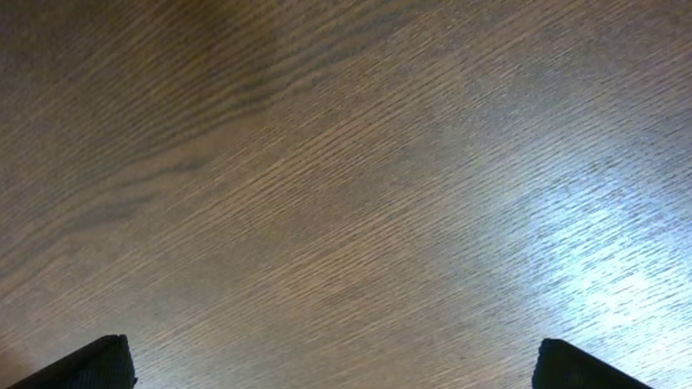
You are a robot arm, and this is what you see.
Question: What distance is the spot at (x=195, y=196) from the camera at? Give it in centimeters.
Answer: 22.5 cm

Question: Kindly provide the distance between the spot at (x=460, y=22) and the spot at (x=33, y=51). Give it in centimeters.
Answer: 20.9 cm

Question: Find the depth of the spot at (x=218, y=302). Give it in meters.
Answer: 0.243 m

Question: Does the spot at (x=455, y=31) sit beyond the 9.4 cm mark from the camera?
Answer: Yes

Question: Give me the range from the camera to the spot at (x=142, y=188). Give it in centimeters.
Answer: 22.5 cm

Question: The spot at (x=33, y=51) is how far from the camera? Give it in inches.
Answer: 8.1 in

